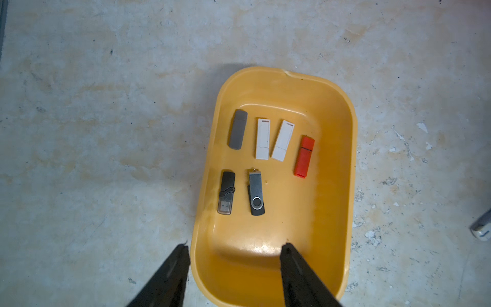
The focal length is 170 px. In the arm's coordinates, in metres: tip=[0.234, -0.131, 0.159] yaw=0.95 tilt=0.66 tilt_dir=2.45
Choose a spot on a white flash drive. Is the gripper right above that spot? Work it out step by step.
White flash drive: pixel (278, 155)
Spot straight below the gripper: (233, 213)
Offset right in the image ≈ 0.066 m
Offset up in the image ≈ 0.076 m
Image right, in the arm's axes = (cos(yaw), sin(yaw)) = (cos(0.95), sin(0.95)) = (0.582, 0.813)
Image up, in the arm's axes = (-sin(yaw), cos(yaw)) = (-0.813, 0.582)
Move = offset right × image right + offset up × image up = 0.066 × (0.582, 0.813) + 0.076 × (-0.813, 0.582) = (-0.023, 0.098) m
Target = tip + move = (0.234, -0.131) + (-0.023, 0.098) = (0.211, -0.033) m
Distance to move = √((-0.023)² + 0.098²) = 0.101 m
Lined up (within 0.02 m)? 0.101 ≥ 0.02, so no
